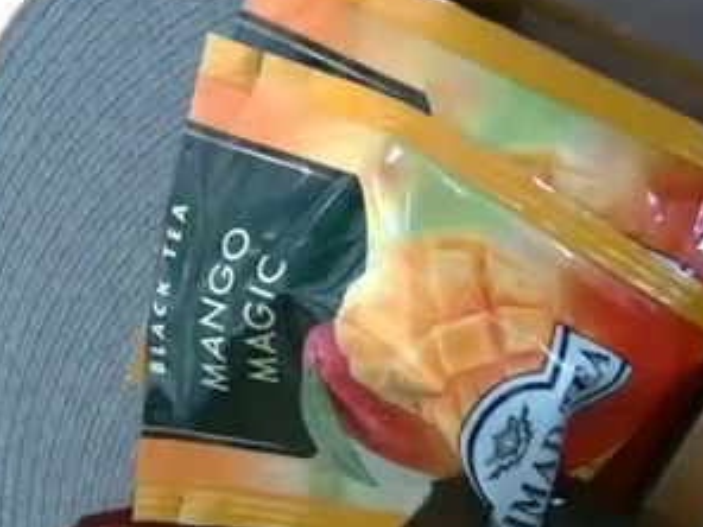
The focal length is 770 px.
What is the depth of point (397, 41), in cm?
8.9
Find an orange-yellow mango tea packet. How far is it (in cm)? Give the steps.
Location: (694, 191)
Opposite edges: (506, 156), (559, 55)
Size in pixels = √((559 - 506)² + (156 - 55)²) = 114 px
Real size ≈ 1.3 cm
Distance = focal length × real size / size in pixels = 770 × 1.3 / 114 = 8.8 cm
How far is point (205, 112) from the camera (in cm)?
9.5
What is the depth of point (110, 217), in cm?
18.7
